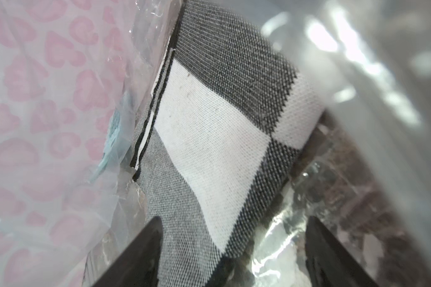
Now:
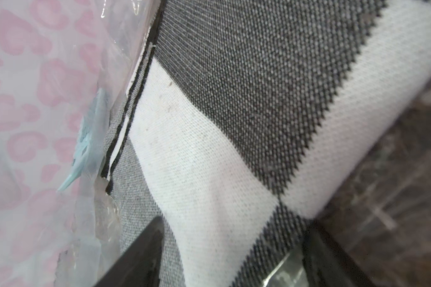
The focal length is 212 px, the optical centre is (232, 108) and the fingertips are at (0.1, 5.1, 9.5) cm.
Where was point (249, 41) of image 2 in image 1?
[247, 31]
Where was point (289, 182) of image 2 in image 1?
[277, 122]
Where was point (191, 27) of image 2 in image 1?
[203, 29]
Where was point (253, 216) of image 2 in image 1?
[254, 154]
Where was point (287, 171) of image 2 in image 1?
[275, 114]
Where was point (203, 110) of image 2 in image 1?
[215, 90]
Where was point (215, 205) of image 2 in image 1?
[227, 158]
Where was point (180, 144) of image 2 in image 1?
[197, 120]
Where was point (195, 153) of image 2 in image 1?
[209, 124]
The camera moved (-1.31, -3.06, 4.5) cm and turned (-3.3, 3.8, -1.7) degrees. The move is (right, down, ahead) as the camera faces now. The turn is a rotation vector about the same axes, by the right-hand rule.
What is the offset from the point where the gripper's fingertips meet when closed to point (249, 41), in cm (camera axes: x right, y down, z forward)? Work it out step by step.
Match in image 1: (247, 31)
Lens distortion: small, but non-square pixels can throw off triangulation
Depth by eye ≈ 11.3 cm
Right of the camera ≈ 0.9 cm
Down from the camera ≈ -3.4 cm
From the fingertips = (right, down, depth) - fingertips = (0.9, -3.4, 11.3) - (0.1, 5.1, 9.5) = (0.8, -8.5, 1.8) cm
Would the fingertips close on that exact spot? no
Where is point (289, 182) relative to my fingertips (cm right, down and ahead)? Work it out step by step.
Match in image 1: (277, 122)
Lens distortion: small
Without the rotation = (277, 122) rotated by (3.3, -3.8, 1.7) degrees = (262, 111)
Disparity in y = 111 - 182 = -71 px
Pixels from centre = 111 - 108 = 3 px
Depth = (focal length · move down - pixels from centre · move ahead) / disparity = (212 · (-3.06) - 3 · 4.5) / (-71) = (-648.72 - 13.5) / (-71) = -662.22 / (-71) = 9.3 cm
Right of the camera ≈ 2.5 cm
Down from the camera ≈ 3.1 cm
From the fingertips = (right, down, depth) - fingertips = (2.5, 3.1, 9.3) - (0.1, 5.1, 9.5) = (2.4, -2.0, -0.2) cm
Would the fingertips close on that exact spot? no
